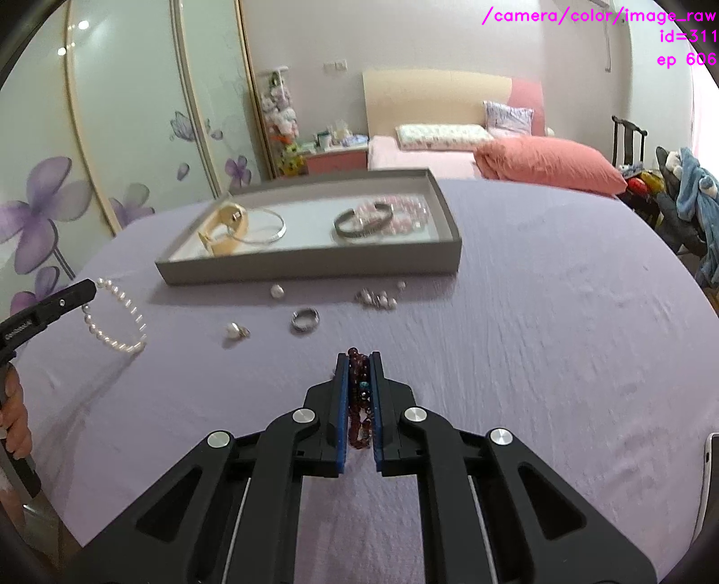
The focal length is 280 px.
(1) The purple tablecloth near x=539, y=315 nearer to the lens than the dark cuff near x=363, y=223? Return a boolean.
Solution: True
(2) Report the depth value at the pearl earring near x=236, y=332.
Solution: Around 20.9 cm
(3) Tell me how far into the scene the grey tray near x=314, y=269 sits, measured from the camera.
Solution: Around 24.8 cm
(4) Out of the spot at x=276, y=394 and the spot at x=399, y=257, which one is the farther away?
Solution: The spot at x=399, y=257
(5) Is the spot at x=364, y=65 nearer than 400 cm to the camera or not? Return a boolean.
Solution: True
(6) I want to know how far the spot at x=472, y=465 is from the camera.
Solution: Around 5.9 cm
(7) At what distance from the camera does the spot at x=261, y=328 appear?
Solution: Around 21.6 cm
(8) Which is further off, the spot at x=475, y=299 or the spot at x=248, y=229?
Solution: The spot at x=248, y=229
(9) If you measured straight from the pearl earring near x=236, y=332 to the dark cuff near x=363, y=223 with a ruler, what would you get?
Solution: Around 18.0 cm
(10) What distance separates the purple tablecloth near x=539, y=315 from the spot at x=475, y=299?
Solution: Around 5.8 cm
